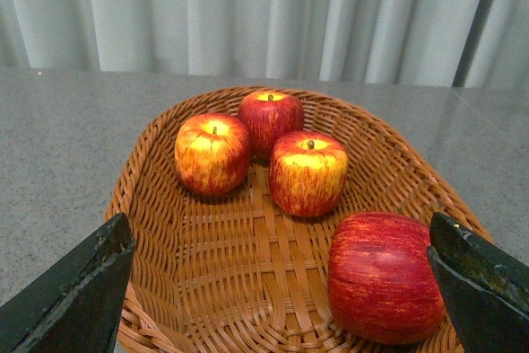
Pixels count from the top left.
### what's the in-plane offset to the basket seen at [229, 272] from the tool tip's line
I need it in inches. Use a full sentence.
You point straight at the basket seen at [229, 272] after moving 0.7 in left and 5.4 in down.

### Which side would I find the red-and-yellow apple seen at [212, 145] on relative to my fingers, left or right? Use a full sentence.
To center on the red-and-yellow apple seen at [212, 145], the arm must translate left.

### How deep is the red-and-yellow apple seen at [212, 145] relative to the fingertips, in the gripper's pointing direction, in inches? Use a full sentence.
Looking down the gripper's axis, the fingertips are behind the red-and-yellow apple seen at [212, 145] by 6.9 in.

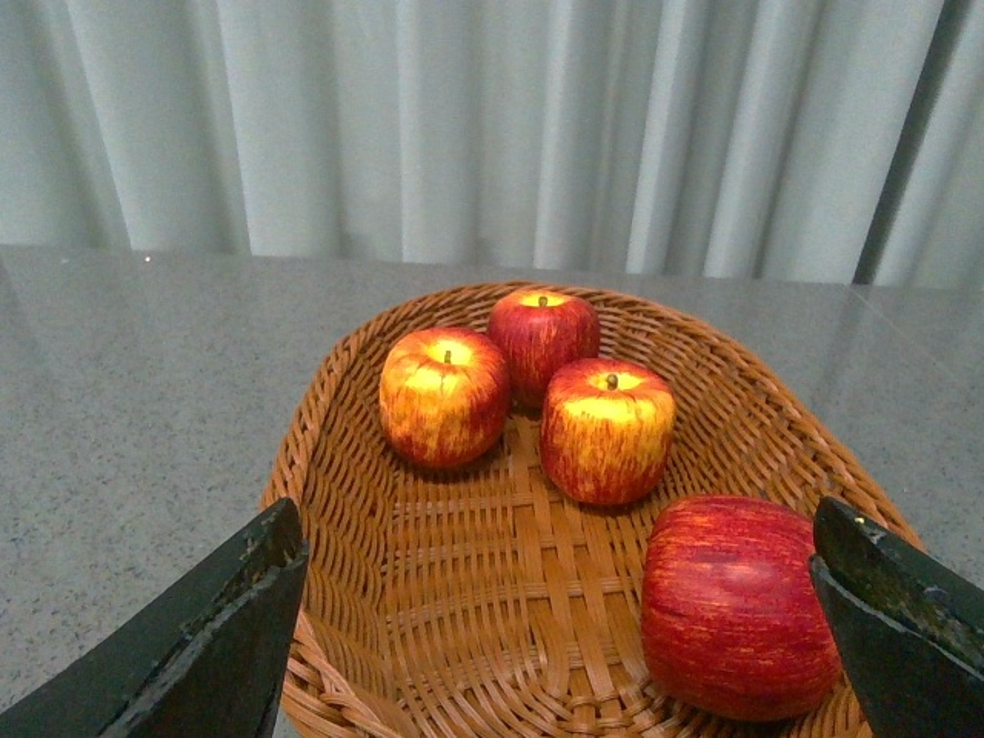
### what's the in-plane offset to the basket seen at [469, 608] from the tool tip's line
I need it in inches. Use a full sentence.
You point straight at the basket seen at [469, 608] after moving 0.7 in left and 5.5 in down.

### Which side would I find the red-and-yellow apple seen at [446, 398] on relative to my fingers, left or right? Use a full sentence.
To center on the red-and-yellow apple seen at [446, 398], the arm must translate left.

### How deep is the basket seen at [469, 608] relative to the fingertips, in the gripper's pointing direction, in inches? Use a full sentence.
Looking down the gripper's axis, the fingertips are behind the basket seen at [469, 608] by 3.7 in.

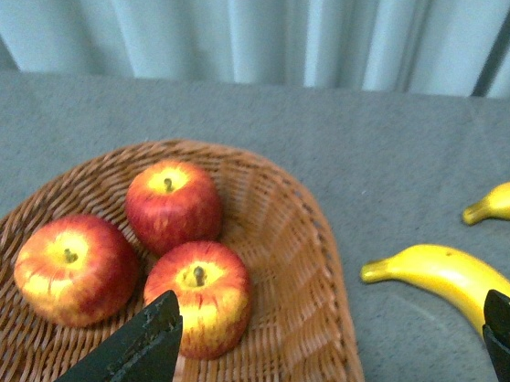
### what's the in-plane offset to the apple basket seen at [291, 377] from the tool tip's line
I need it in inches. Use a full sentence.
You point straight at the apple basket seen at [291, 377] after moving 0.4 in left and 5.4 in down.

### Which side would I find the banana seen at [451, 273] on relative to my fingers, left or right? Use a full sentence.
To center on the banana seen at [451, 273], the arm must translate right.

### How deep is the apple basket seen at [291, 377] relative to the fingertips, in the gripper's pointing direction, in inches? Use a full sentence.
Looking down the gripper's axis, the fingertips are behind the apple basket seen at [291, 377] by 3.0 in.

